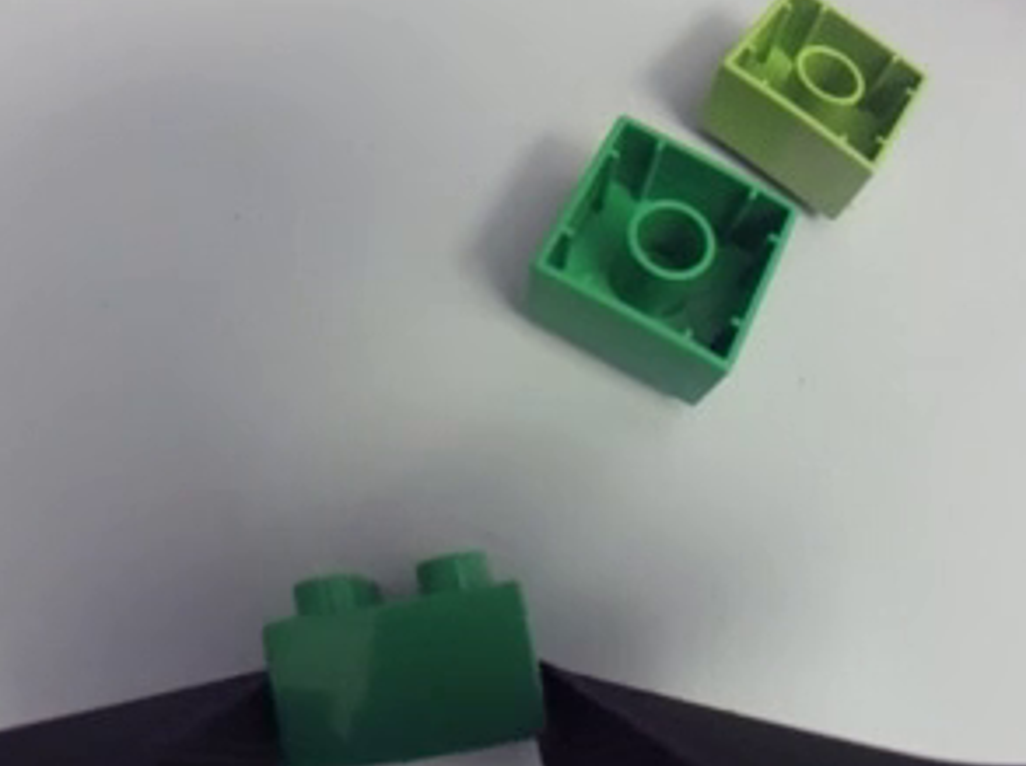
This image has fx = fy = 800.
How much jaw opening does the green brick require (centimetres)? Tell me briefly. I'd estimate 2.5 centimeters.
Can you tell how far the green brick is from the camera (centimetres)? Tell me briefly. I'd estimate 11.8 centimeters.
What is the true length of the green brick, not its size in pixels (centimetres)? Tell me briefly. 4.0 centimeters end to end.
